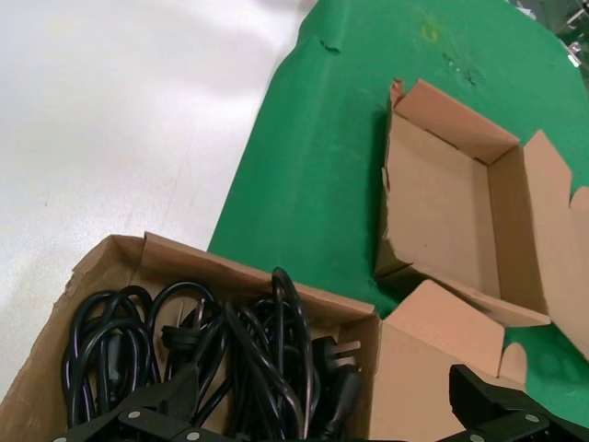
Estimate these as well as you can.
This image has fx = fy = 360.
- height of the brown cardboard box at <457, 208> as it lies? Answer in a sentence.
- It stands 2.4 in high.
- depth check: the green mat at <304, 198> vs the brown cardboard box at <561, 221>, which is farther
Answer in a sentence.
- My answer is the brown cardboard box.
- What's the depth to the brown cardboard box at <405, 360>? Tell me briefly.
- 11.1 in from the camera.
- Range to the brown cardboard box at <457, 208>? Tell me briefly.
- 17.8 in or so.
